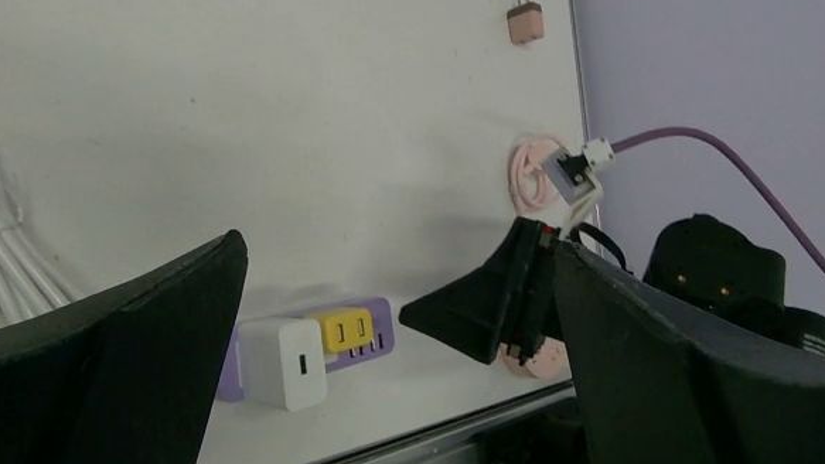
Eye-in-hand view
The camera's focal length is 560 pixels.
(1) Compared with the jaws, is the white plug at pixel x=279, y=350 on the left or the right? Use a full sentence.
Solution: Measured against the claw, the white plug at pixel x=279, y=350 lies left.
(2) Quick check: fingertips to the white plug at pixel x=279, y=350, along the approach axis, how far? Use a full sentence.
Solution: The white plug at pixel x=279, y=350 lies ahead of the gripper tips, along the gripper axis, by 0.057 m.
(3) Going 0.045 m along the direction the fingers point: short of the yellow plug adapter still? Write 1 for yes and 0 for no.
Solution: 1
(4) how far is the purple power strip at pixel x=229, y=392 off the gripper centerline, left or right? Use a full sentence.
Solution: The lateral shift required before the jaws line up with the purple power strip at pixel x=229, y=392 is 0.123 m to the left.
